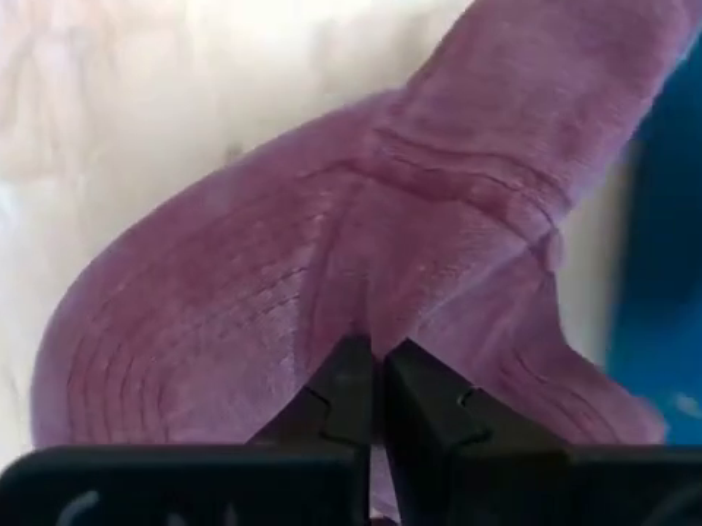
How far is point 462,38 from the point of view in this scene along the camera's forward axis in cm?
11.4

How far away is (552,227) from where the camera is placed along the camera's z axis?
11.0 cm

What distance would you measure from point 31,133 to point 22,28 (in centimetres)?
3.2

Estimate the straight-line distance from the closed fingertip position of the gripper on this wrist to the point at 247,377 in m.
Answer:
0.036

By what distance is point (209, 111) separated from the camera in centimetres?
16.0

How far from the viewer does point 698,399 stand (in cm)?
18.2

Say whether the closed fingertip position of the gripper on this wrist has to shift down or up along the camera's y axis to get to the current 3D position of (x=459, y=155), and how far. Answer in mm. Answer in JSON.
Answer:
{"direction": "up", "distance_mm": 44}

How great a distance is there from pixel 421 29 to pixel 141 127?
0.102 meters

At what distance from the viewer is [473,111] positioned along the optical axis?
0.112m

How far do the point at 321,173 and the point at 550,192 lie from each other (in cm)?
5.3

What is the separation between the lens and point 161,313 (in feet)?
0.388

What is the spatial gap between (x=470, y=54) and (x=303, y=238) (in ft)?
0.191

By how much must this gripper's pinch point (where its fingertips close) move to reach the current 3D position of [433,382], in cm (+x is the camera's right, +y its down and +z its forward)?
(0.9, 0.0, -3.1)

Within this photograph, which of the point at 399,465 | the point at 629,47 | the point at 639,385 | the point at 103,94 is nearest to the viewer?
the point at 399,465

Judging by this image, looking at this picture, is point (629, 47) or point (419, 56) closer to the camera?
point (629, 47)

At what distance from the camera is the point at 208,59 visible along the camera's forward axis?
15.5 cm

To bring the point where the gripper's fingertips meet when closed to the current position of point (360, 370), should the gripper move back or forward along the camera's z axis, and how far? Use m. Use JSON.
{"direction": "back", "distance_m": 0.026}

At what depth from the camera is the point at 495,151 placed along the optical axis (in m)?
0.111

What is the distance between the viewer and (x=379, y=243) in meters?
0.113

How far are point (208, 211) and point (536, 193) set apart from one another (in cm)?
7.7

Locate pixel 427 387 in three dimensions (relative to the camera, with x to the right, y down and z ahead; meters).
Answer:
(0.012, 0.020, 0.077)

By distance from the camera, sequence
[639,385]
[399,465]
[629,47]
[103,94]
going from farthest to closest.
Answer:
[639,385], [103,94], [629,47], [399,465]

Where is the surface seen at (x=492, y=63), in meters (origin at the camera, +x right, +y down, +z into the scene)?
(0.032, -0.046, 0.112)

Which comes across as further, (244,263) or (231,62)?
(231,62)

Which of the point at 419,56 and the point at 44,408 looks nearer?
the point at 44,408

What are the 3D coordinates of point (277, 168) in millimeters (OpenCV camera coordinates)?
(-18, -23, 116)
